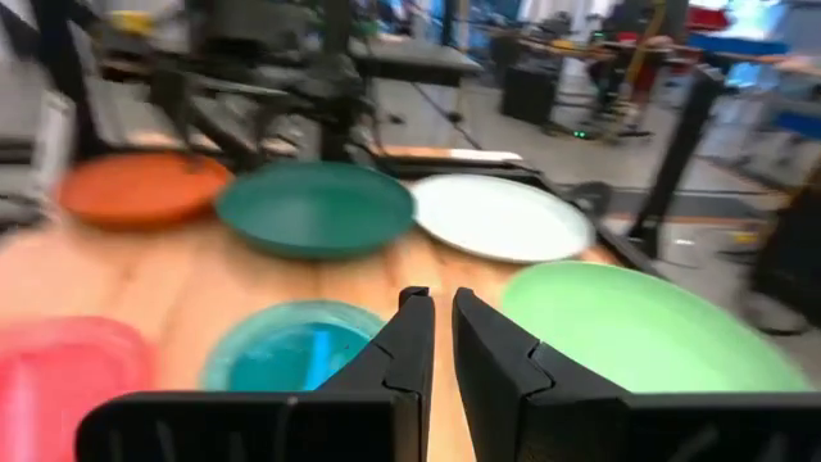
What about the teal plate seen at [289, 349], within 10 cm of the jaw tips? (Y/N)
N
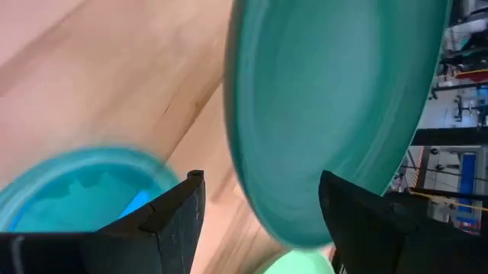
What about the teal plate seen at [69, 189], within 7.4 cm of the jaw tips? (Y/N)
N
